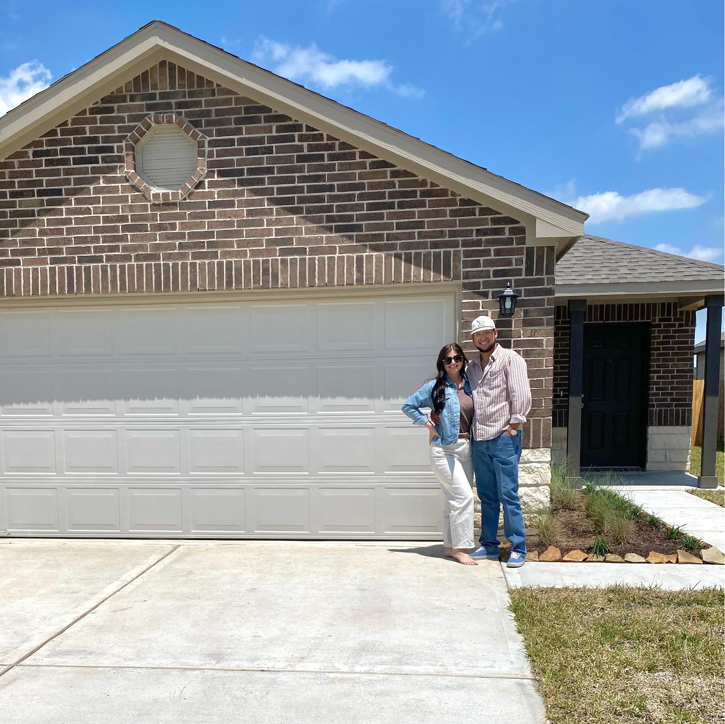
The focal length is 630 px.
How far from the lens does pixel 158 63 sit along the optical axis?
5.79 m

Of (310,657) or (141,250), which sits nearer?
(310,657)

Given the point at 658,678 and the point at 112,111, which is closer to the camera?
the point at 658,678

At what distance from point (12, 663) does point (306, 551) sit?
2604mm

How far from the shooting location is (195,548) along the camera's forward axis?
5832 mm

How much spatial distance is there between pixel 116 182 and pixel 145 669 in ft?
14.1

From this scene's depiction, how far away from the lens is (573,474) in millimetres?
8336

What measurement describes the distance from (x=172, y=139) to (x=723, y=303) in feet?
24.5

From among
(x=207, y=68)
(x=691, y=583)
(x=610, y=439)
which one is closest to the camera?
(x=691, y=583)

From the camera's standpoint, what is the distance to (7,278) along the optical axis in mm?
5945

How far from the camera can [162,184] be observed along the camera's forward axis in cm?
586

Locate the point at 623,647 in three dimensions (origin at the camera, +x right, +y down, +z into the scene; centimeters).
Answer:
(149, 164, 358)

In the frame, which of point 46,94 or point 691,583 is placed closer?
point 691,583

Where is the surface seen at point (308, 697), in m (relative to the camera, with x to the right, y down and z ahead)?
(-0.27, 1.67, 3.12)

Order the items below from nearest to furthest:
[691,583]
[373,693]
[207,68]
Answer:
[373,693] → [691,583] → [207,68]

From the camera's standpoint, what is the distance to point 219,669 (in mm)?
3416

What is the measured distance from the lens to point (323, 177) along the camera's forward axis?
5.68m

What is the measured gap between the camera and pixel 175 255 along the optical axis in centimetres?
581

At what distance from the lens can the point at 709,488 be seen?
8.63m

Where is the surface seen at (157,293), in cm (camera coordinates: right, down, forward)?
(-192, -65, 586)

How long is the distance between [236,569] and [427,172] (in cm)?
378

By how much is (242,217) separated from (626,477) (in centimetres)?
702

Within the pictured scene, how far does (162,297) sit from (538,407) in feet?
12.0
